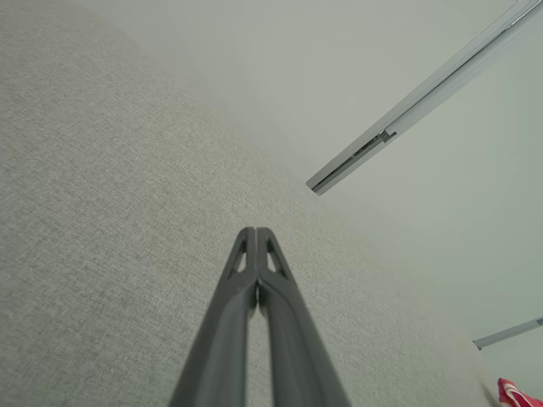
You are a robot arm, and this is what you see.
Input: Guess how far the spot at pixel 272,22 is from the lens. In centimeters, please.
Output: Looks like 63.2 centimeters.
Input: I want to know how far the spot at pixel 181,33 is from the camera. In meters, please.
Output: It's 0.663 meters away.
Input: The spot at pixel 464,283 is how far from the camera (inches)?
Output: Maybe 39.0 inches.
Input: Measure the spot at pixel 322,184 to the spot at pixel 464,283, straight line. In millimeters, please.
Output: About 656 millimeters, straight-line.
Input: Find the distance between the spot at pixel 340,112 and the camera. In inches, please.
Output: 28.5 inches from the camera.
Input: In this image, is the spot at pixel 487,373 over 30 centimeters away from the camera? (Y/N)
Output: Y.
